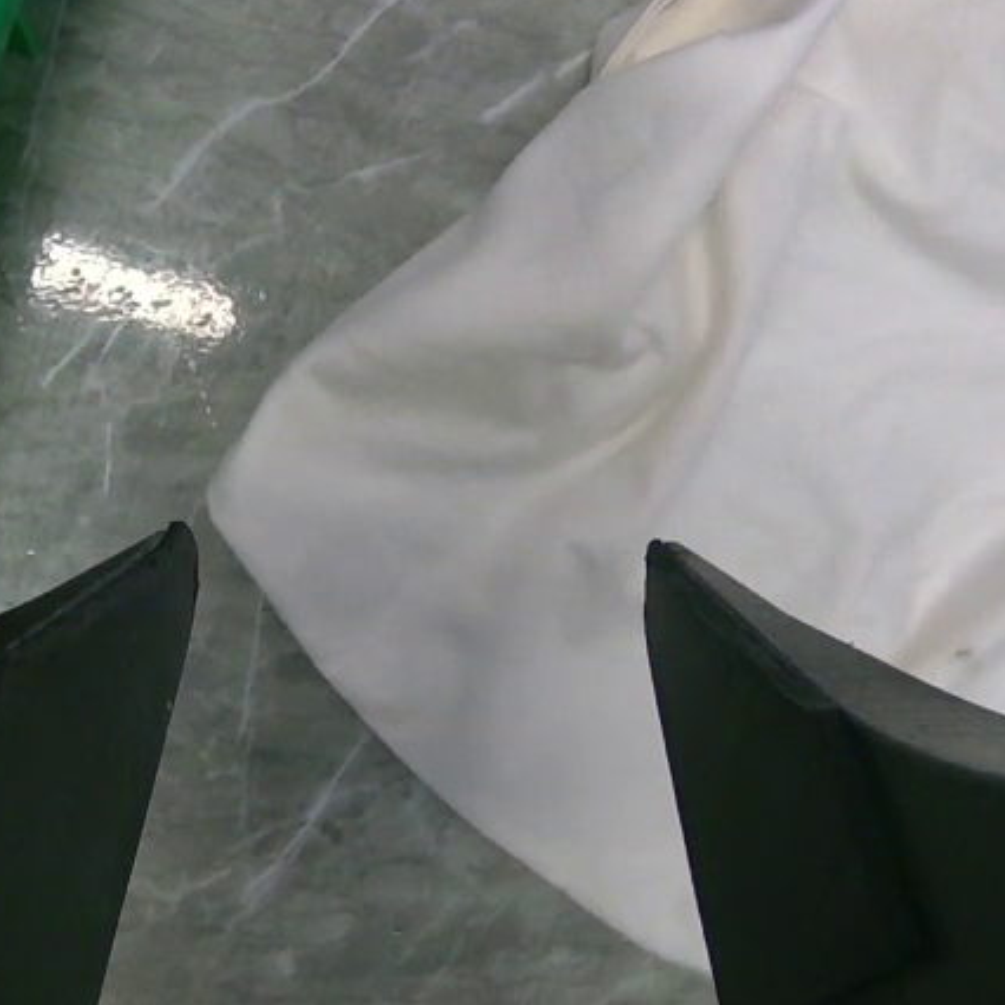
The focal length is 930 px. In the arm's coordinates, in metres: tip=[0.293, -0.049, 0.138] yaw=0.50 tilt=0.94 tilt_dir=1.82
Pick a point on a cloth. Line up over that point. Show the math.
Cloth: at (831, 305)
Going straight down, the gripper lands at: (306, 515)
Gap right in the image: about 0.172 m
Gap up in the image: about 0.069 m
Image right, in the arm's axes = (cos(yaw), sin(yaw)) = (cos(0.50), sin(0.50)) = (0.878, 0.479)
Image up, in the arm's axes = (-sin(yaw), cos(yaw)) = (-0.479, 0.878)
Move = gap right * image right + gap up * image up = 0.172 * (0.878, 0.479) + 0.069 * (-0.479, 0.878) = (0.118, 0.143) m
Goal = tip + move = (0.293, -0.049) + (0.118, 0.143) = (0.411, 0.094) m
Length of the move = sqrt(0.118^2 + 0.143^2) = 0.185 m
Lined up before the move (within 0.02 m)? 0.185 >= 0.02, so no
